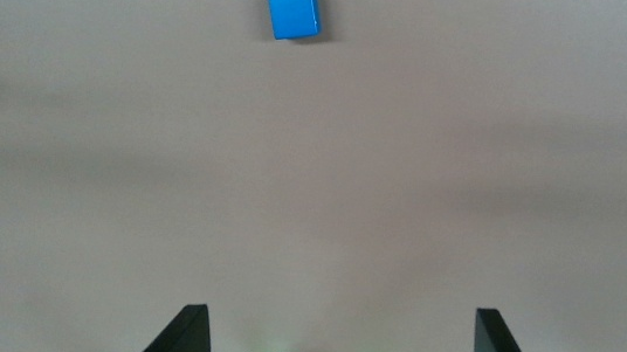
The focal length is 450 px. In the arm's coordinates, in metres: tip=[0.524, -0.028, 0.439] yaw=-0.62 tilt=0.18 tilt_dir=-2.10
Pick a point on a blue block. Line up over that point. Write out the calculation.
Blue block: at (295, 12)
Spot straight below the gripper: (359, 99)
Error right in the image ≈ -0.069 m
Error up in the image ≈ 0.109 m
Image right, in the arm's axes = (cos(yaw), sin(yaw)) = (cos(-0.62), sin(-0.62)) = (0.814, -0.581)
Image up, in the arm's axes = (-sin(yaw), cos(yaw)) = (0.581, 0.814)
Move = error right · image right + error up · image up = -0.069 · (0.814, -0.581) + 0.109 · (0.581, 0.814) = (0.007, 0.129) m
New position = tip + move = (0.524, -0.028) + (0.007, 0.129) = (0.531, 0.101) m
Distance to move = √(0.007² + 0.129²) = 0.129 m
Lined up before the move (within 0.02 m)? 0.129 ≥ 0.02, so no
